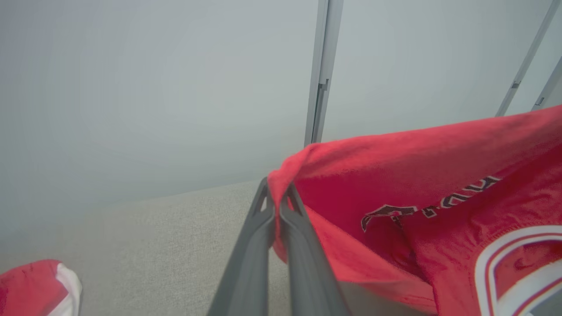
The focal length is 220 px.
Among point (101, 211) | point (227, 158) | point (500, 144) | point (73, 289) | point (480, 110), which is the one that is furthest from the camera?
point (480, 110)

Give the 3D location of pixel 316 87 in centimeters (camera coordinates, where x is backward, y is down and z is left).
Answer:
(-66.7, -19.9, -10.9)

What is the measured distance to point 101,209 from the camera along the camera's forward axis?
0.36 m

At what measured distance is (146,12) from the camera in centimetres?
43.6

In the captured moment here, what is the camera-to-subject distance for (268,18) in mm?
527

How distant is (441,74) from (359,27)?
427mm

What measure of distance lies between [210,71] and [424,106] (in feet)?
2.66

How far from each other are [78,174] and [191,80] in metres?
0.37

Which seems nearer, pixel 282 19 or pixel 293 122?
pixel 282 19

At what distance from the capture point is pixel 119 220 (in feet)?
1.09

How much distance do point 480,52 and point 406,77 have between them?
36.4 cm

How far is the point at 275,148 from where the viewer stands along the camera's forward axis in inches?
28.16

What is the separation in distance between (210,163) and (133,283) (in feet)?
1.41

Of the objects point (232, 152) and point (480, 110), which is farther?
point (480, 110)

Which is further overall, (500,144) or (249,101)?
(249,101)

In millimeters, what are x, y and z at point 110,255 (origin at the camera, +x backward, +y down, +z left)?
(-274, 133, 219)

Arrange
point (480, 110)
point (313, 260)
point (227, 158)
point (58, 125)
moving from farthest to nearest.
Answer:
point (480, 110)
point (227, 158)
point (58, 125)
point (313, 260)

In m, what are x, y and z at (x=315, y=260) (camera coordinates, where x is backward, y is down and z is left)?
(-0.062, 0.031, -0.010)

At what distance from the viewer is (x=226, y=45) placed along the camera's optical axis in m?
0.52

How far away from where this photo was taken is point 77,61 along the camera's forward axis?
1.405 feet

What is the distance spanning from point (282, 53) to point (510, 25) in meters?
0.95

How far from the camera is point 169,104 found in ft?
1.76

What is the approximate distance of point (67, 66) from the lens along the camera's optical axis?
425 millimetres
